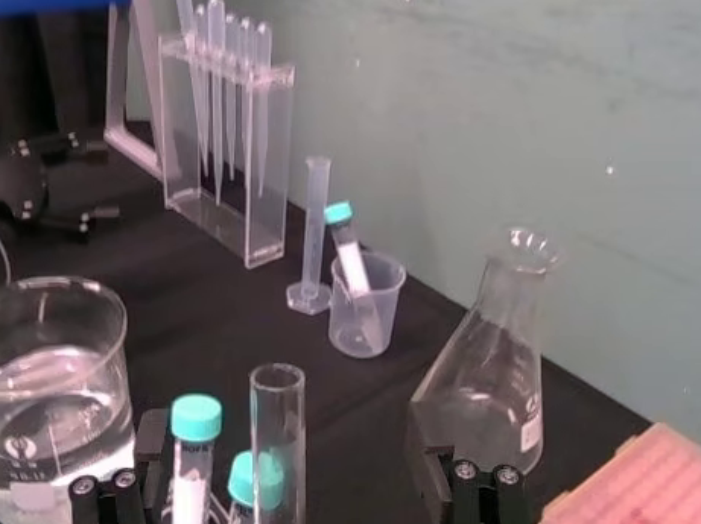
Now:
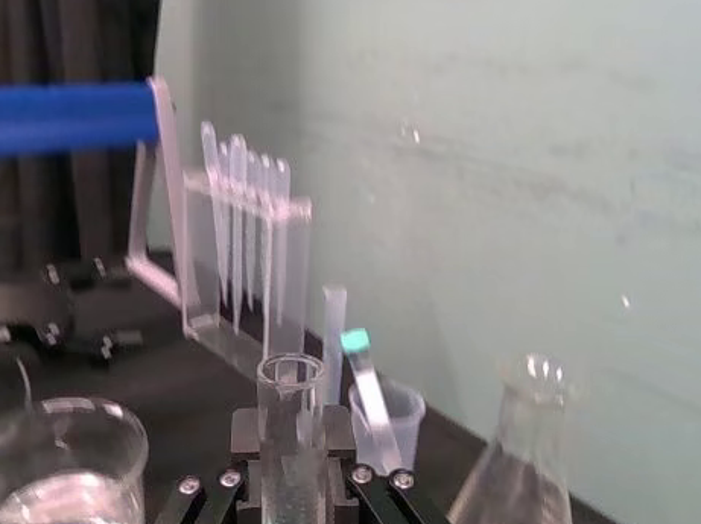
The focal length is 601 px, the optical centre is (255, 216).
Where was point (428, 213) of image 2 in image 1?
[415, 80]
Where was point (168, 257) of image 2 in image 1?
[146, 128]
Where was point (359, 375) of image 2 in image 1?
[341, 247]
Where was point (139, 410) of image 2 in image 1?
[118, 285]
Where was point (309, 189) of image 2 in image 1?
[291, 53]
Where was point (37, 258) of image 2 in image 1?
[11, 132]
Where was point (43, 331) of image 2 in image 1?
[17, 208]
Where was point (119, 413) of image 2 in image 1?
[97, 290]
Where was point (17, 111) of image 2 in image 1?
out of view
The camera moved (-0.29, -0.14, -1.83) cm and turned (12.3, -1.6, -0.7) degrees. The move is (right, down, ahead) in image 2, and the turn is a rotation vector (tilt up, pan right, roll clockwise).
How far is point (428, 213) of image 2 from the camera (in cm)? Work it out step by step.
In image 1: (415, 80)
Lens distortion: small
Without the rotation = (415, 80) rotated by (-12.3, 1.6, 0.7) degrees = (430, 213)
Disparity in x = 430 − 428 = 2 px, too small to triangulate
Depth by eye ≈ 90.0 cm
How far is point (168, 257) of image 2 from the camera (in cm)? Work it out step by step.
In image 1: (146, 128)
Lens distortion: small
Without the rotation = (146, 128) rotated by (-12.3, 1.6, 0.7) degrees = (164, 257)
Disparity in x = 164 − 168 = -4 px, too small to triangulate
Depth by eye ≈ 94.0 cm
